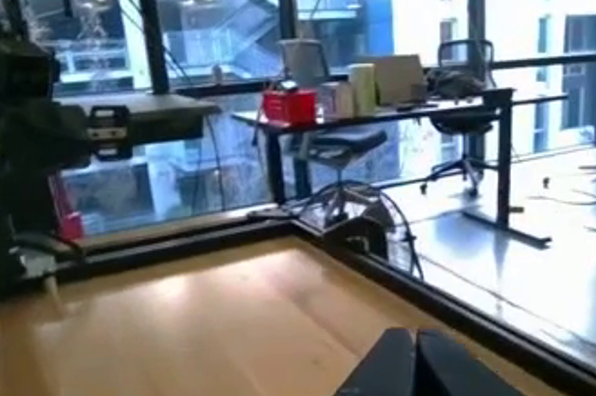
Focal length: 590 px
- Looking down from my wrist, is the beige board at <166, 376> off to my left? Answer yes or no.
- yes
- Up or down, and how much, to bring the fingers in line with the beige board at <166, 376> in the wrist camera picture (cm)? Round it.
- 21 centimeters down
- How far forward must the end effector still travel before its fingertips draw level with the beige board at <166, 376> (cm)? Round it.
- about 32 centimeters
